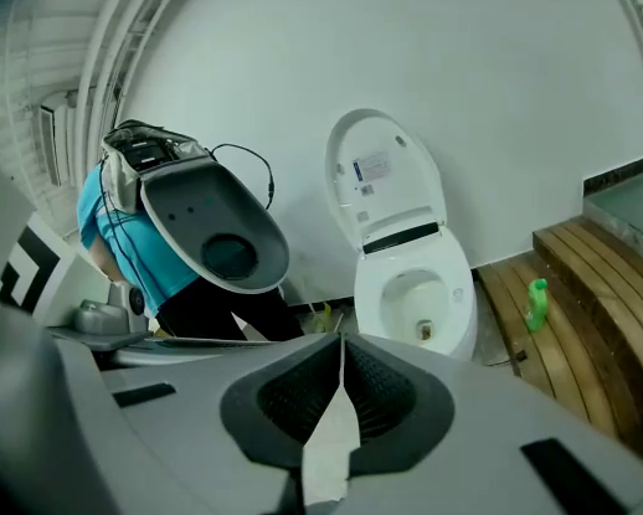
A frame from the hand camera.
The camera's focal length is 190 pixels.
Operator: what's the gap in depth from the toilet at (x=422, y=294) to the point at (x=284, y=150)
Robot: approximately 0.110 m
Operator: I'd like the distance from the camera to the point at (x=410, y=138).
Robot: approximately 0.550 m
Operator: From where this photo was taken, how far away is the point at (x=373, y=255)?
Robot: approximately 0.707 m
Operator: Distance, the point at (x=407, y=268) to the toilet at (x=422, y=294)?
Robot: approximately 0.150 m
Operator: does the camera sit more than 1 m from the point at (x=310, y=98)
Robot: no
